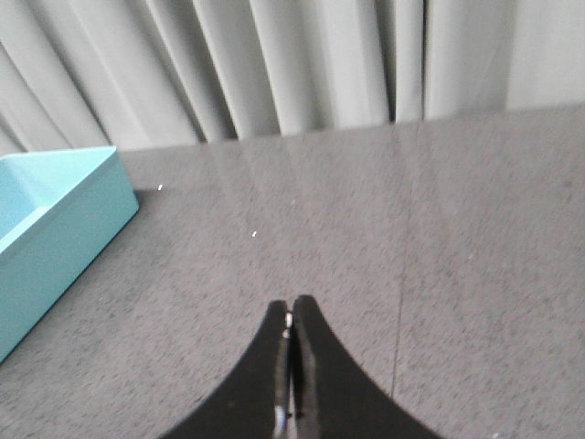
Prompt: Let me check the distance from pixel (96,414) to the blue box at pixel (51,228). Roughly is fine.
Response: around 23 cm

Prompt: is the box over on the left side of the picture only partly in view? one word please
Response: yes

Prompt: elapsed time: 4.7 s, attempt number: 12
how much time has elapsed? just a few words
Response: 4.7 seconds

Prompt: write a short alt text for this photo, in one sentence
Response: a speckled grey surface with a light blue box on the left, pale curtains behind and a dark gripper at the bottom.

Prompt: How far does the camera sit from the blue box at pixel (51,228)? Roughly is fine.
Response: around 54 cm

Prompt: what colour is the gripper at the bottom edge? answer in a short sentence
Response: the gripper is black or very dark grey.

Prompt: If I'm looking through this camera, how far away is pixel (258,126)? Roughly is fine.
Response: around 81 cm

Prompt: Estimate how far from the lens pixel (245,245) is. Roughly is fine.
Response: around 56 cm

